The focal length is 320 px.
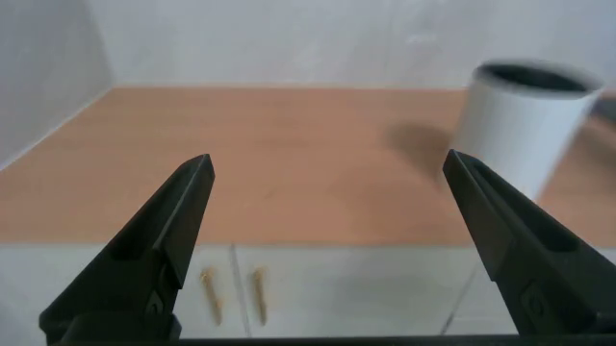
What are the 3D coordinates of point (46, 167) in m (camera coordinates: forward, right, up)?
(0.577, -0.484, 0.019)

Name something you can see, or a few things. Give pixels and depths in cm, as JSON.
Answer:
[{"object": "holder", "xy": [521, 121], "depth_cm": 41.1}]

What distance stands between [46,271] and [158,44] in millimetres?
634

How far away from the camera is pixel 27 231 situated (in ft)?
1.49

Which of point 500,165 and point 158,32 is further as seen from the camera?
point 158,32

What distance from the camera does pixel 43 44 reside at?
0.66 meters

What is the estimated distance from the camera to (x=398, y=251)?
0.50m

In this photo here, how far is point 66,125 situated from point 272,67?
53.3 cm

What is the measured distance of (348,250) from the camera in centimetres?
49.0

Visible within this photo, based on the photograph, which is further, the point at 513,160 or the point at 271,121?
the point at 271,121

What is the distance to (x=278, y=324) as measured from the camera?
654 millimetres

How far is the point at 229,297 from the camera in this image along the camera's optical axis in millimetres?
578

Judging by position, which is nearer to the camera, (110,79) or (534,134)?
(534,134)

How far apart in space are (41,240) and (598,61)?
1.41 metres

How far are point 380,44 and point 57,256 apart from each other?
872 mm

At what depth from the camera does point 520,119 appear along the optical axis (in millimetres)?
410

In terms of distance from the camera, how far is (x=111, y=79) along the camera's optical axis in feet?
2.91

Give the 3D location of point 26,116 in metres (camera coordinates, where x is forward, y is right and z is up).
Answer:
(0.629, -0.569, 0.124)
